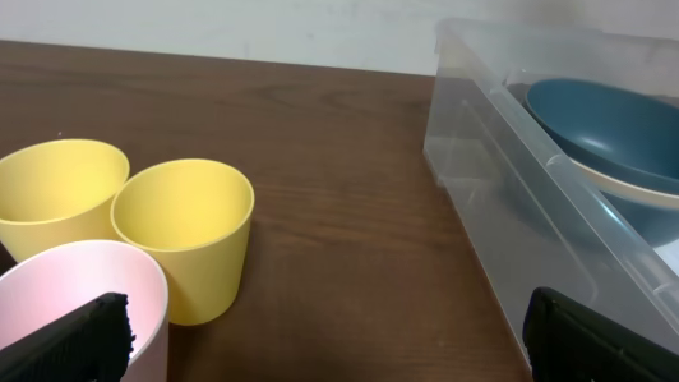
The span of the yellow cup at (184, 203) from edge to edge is 2.5 inches.
